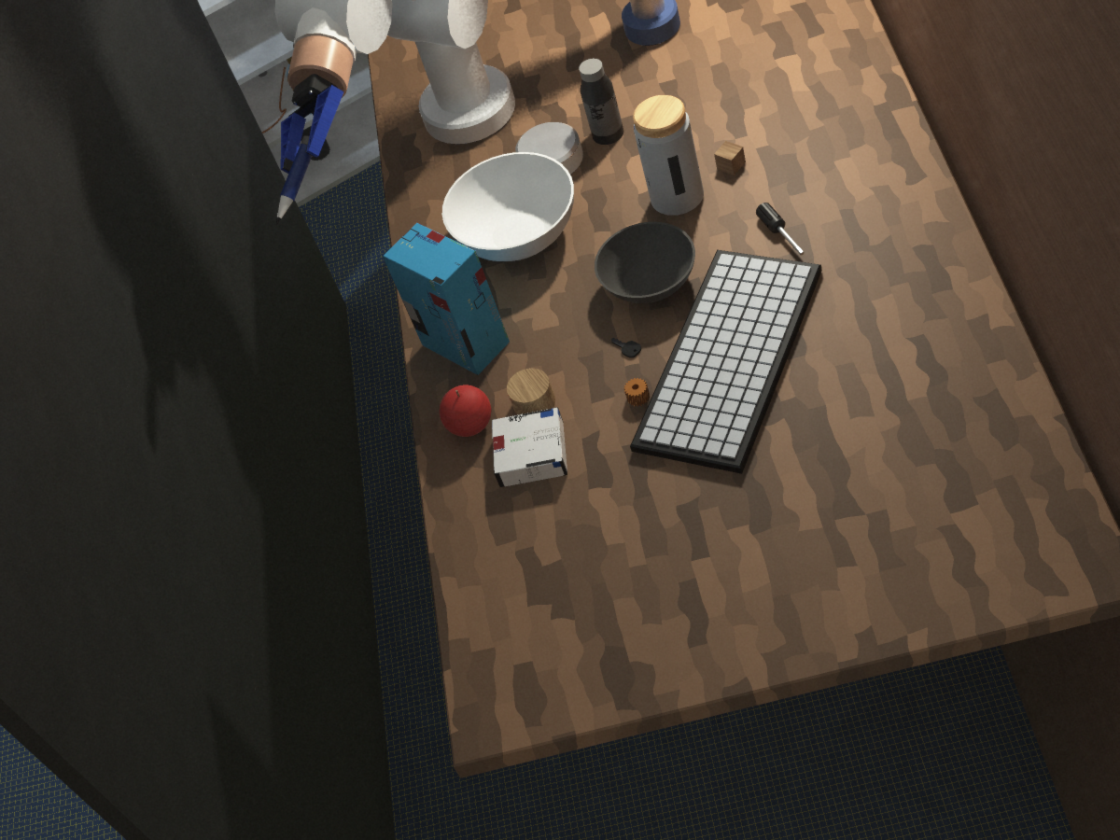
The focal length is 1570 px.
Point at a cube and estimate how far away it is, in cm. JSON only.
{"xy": [730, 158], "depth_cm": 196.0}
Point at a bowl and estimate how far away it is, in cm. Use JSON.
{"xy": [645, 261], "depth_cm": 191.5}
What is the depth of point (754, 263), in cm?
185.7
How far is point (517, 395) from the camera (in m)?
1.791
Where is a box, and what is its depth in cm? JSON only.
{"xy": [447, 298], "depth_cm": 176.1}
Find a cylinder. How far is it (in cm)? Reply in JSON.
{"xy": [530, 391], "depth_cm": 179.0}
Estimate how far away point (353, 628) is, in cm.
262.4
